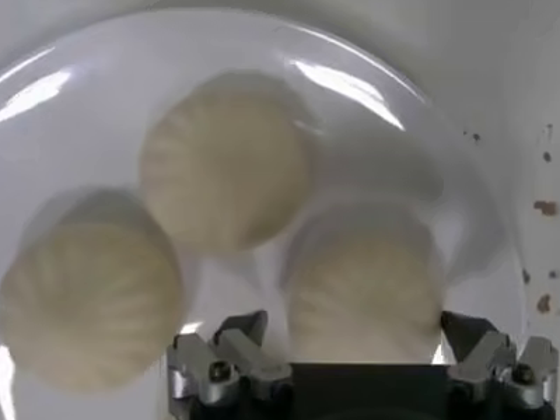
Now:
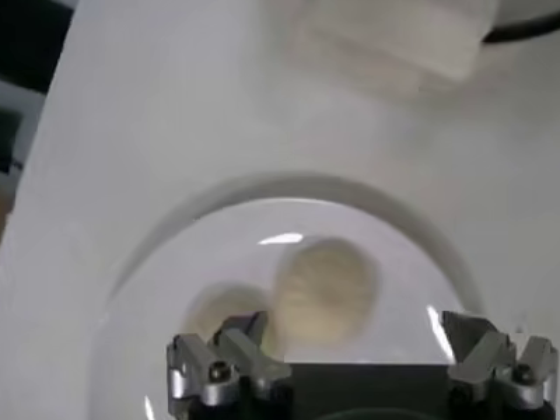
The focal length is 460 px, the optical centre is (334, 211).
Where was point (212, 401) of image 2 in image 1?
on the gripper
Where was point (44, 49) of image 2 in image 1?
out of view
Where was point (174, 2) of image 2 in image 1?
out of view
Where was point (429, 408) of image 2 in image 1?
on the gripper
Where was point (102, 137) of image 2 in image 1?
out of view
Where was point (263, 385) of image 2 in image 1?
on the gripper
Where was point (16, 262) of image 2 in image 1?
out of view
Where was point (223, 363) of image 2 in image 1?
on the gripper
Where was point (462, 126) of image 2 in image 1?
out of view
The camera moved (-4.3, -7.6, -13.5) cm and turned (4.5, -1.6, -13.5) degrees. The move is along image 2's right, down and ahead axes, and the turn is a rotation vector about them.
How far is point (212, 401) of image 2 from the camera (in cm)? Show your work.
Match in image 1: it moves with the camera, so can't triangulate
Depth ≈ 14.0 cm
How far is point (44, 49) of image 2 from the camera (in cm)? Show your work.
Match in image 1: out of view, so can't triangulate
Depth ≈ 81.0 cm
